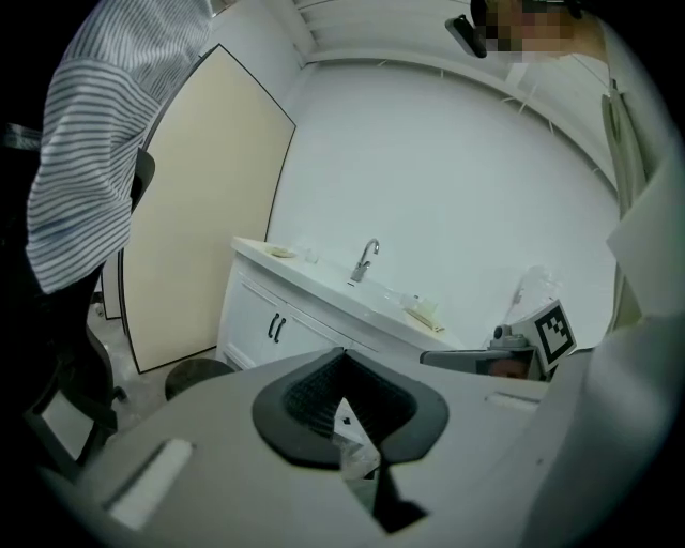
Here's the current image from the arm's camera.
Which one is closer to the lens, pixel 289,245 or pixel 460,211, in this image?
Pixel 460,211 sits closer.
Straight-line distance, pixel 329,172 to the chrome faucet at 365,263, in mm?
Looks like 677 mm.
Tell me how far into the scene the chrome faucet at 365,263 sits, measured from the camera. In mm, please.
Around 856 mm.
please estimate depth for pixel 374,218
In mm, please.
About 924 mm from the camera.
how far away is pixel 329,172 from the camera in this shot
In mm, please.
990 mm.
Depth of pixel 370,284 from the viewer, in mm?
Somewhere near 934 mm.
the camera and pixel 442,179 less than 600 mm apart?
Nope
